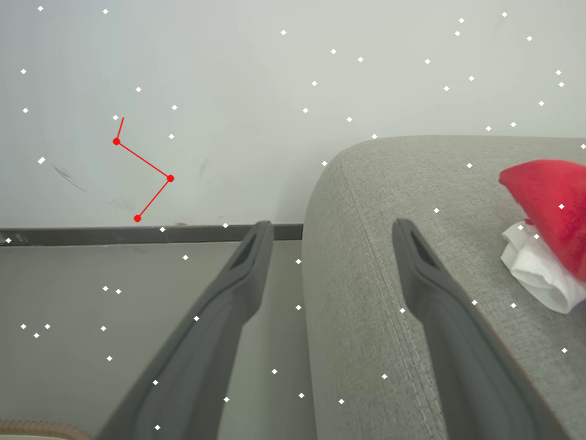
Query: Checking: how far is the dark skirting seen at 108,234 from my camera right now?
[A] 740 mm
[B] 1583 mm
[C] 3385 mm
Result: [A]
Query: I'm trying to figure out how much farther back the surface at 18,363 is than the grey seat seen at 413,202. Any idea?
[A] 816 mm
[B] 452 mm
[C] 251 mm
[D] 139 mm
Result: [C]
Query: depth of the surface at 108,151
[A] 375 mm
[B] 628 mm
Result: [B]
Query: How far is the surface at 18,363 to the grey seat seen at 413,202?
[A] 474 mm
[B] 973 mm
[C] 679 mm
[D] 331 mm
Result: [C]
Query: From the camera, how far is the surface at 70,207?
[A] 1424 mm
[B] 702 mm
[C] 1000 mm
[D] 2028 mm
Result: [B]
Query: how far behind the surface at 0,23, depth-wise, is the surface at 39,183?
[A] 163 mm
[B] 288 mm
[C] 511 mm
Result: [A]
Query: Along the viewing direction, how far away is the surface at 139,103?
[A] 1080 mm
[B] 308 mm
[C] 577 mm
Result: [C]
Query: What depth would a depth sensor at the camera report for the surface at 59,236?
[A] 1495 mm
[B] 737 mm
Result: [B]
